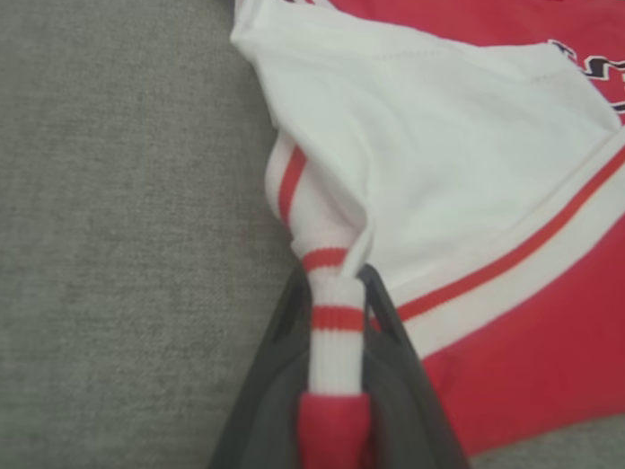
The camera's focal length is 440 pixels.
<question>Could you estimate how far the surface at (x=616, y=149) is from the camera in inches?</question>
<answer>5 in</answer>
<question>How far is the surface at (x=180, y=269) located from the surface at (x=620, y=402) in inches?</question>
<answer>5 in</answer>
<question>From this vantage point, how far off is the surface at (x=620, y=402) in inches?</question>
<answer>4 in</answer>
<question>I'd like the distance from the camera to the surface at (x=460, y=274). Report lengths in inches.</question>
<answer>4 in</answer>
<question>What's the range from the camera to the surface at (x=184, y=188) in inches?</question>
<answer>5 in</answer>
<question>Depth to the surface at (x=180, y=269), please. Report lengths in inches.</question>
<answer>4 in</answer>
<question>how far is it the surface at (x=460, y=274) to the surface at (x=338, y=121)
Report lengths in inches.</question>
<answer>2 in</answer>
<question>Estimate the distance that separates the surface at (x=616, y=149) and the surface at (x=57, y=188). Report lengths in inches.</question>
<answer>7 in</answer>
